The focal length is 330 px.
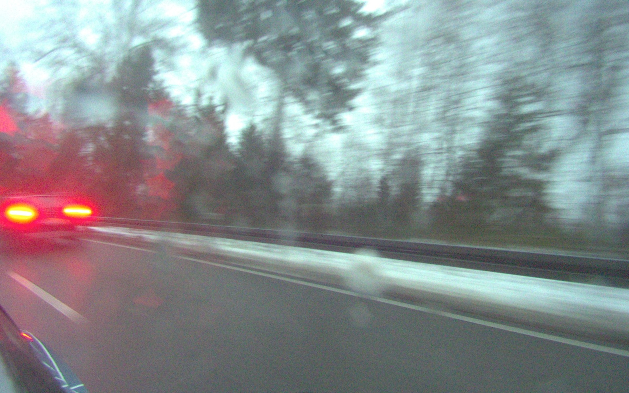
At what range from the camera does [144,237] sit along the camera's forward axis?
41.4ft

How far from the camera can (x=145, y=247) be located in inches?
388

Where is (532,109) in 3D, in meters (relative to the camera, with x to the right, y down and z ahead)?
(5.32, -1.98, 7.81)

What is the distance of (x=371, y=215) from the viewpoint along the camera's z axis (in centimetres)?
959

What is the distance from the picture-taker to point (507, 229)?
774 cm

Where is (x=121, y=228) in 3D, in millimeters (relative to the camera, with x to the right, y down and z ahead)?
(-6591, 1125, 11451)

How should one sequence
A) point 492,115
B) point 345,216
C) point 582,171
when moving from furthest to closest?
1. point 345,216
2. point 492,115
3. point 582,171

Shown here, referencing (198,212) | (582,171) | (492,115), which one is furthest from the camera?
(198,212)

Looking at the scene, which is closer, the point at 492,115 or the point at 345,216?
the point at 492,115

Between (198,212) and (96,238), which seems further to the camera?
(198,212)

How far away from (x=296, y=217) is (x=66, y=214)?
22.6 feet

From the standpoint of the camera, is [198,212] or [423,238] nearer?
[423,238]

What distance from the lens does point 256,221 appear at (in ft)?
40.8

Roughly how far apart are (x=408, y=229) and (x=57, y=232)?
8719 millimetres

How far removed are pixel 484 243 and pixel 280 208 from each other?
7.19 m

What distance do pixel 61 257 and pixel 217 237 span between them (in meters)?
4.23

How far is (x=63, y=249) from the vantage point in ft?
25.7

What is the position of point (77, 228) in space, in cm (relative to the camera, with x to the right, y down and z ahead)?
(-568, 78, 800)

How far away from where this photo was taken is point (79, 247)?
803 centimetres

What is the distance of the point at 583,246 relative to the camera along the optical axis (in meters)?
6.02

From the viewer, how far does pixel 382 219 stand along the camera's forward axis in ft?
32.1

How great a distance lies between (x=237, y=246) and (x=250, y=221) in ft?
5.22

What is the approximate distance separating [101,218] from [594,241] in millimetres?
11185
